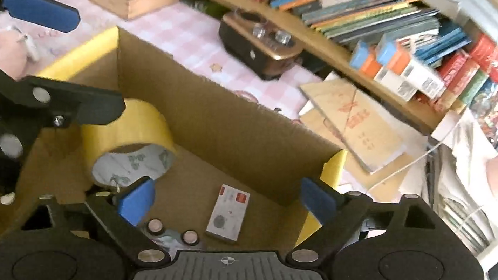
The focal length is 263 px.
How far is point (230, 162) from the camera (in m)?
0.27
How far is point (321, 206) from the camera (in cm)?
11.0
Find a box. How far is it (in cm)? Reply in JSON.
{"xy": [213, 119], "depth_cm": 23.8}
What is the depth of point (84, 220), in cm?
7.0
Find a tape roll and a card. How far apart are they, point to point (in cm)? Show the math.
Tape roll: at (144, 119), depth ≈ 21.4 cm
Card: at (228, 214), depth ≈ 24.1 cm
Difference in the image plane ≈ 11.6 cm
Depth difference = 24.1 - 21.4 = 2.7 cm
Total distance = √(difference in the image plane² + depth difference²) = √(11.6² + 2.7²) = 11.9 cm
